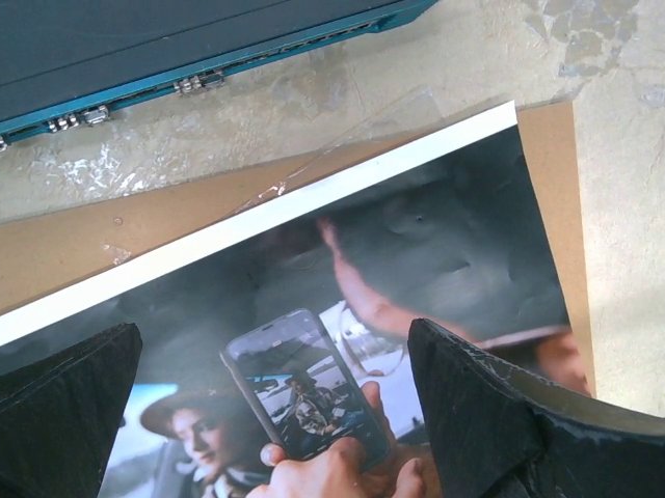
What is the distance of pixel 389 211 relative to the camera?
30.3 centimetres

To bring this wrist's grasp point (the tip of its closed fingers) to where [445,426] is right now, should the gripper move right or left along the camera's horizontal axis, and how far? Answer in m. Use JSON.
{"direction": "right", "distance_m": 0.048}

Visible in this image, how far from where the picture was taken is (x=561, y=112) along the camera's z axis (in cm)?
32.4

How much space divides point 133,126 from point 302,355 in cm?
18.3

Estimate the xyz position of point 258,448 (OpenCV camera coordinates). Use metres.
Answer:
(-0.052, 0.140, 0.307)

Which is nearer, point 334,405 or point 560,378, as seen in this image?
point 334,405

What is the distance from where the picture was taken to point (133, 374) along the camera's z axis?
0.137 meters

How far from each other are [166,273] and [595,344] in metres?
0.330

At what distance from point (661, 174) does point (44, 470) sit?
421mm

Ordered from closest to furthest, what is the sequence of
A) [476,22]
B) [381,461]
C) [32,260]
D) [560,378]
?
[32,260]
[476,22]
[381,461]
[560,378]

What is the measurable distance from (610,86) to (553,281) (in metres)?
0.145

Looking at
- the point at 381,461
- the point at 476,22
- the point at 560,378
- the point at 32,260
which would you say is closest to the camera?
the point at 32,260

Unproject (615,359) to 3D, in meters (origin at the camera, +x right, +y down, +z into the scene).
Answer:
(0.226, 0.089, 0.373)

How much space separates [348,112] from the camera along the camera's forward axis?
29.1 centimetres

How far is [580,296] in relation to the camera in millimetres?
352

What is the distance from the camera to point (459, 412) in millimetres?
107

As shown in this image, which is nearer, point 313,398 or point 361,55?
point 361,55

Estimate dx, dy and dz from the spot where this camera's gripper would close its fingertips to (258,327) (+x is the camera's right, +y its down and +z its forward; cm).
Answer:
(-3.0, 2.6, 14.7)

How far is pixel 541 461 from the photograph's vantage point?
0.073m

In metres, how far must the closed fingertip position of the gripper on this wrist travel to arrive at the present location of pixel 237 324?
0.151

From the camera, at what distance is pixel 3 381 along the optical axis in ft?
0.278

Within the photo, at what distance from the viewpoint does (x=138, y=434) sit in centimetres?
28.5

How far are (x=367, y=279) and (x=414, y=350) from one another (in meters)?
0.161

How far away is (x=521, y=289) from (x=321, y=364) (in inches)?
6.17

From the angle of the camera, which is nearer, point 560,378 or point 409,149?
point 409,149

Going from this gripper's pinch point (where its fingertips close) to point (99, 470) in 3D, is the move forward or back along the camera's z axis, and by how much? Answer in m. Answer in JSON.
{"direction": "back", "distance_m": 0.036}

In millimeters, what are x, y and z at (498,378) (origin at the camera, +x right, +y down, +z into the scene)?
(34, 27, 95)
